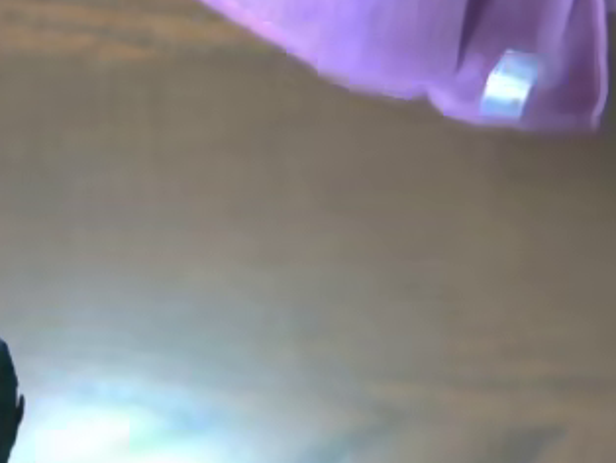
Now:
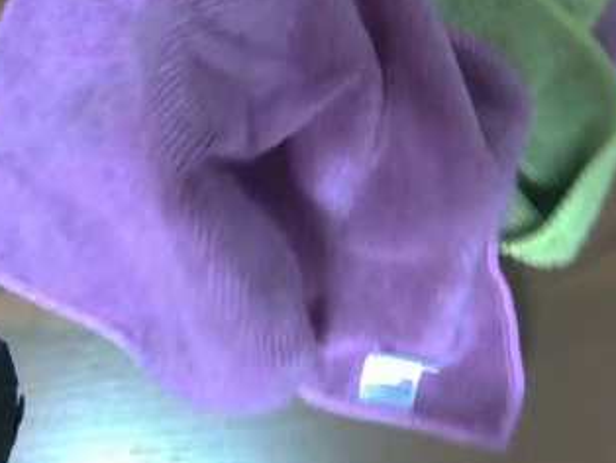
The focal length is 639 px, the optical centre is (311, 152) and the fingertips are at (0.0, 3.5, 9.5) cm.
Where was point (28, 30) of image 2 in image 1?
out of view
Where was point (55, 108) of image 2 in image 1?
out of view
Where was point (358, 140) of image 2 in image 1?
out of view
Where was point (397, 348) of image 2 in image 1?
[519, 46]
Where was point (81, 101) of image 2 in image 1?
out of view
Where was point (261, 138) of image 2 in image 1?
out of view
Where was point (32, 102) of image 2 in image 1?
out of view
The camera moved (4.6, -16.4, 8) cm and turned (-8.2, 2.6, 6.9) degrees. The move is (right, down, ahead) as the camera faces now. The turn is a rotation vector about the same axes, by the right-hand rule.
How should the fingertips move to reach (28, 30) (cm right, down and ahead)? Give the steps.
Same point in image 1: out of view, so can't triangulate
Depth ≈ 23.0 cm
Right of the camera = (x − centre x) × depth ÷ focal length = (28 − 311) × 23.0 ÷ 639 = -10.2 cm
Down from the camera = (y − centre y) × depth ÷ focal length = (30 − 152) × 23.0 ÷ 639 = -4.4 cm
From the fingertips = (right, down, depth) − fingertips = (-10.2, -4.4, 23.0) − (0.0, 3.5, 9.5) = (-10.2, -7.9, 13.5) cm
Between the fingers? no
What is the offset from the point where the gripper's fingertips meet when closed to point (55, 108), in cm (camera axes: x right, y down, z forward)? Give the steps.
Same point in image 1: out of view, so can't triangulate
Depth ≈ 22.7 cm
Right of the camera = (x − centre x) × depth ÷ focal length = (55 − 311) × 22.7 ÷ 639 = -9.1 cm
Down from the camera = (y − centre y) × depth ÷ focal length = (108 − 152) × 22.7 ÷ 639 = -1.6 cm
From the fingertips = (right, down, depth) − fingertips = (-9.1, -1.6, 22.7) − (0.0, 3.5, 9.5) = (-9.1, -5.1, 13.2) cm
Between the fingers? no
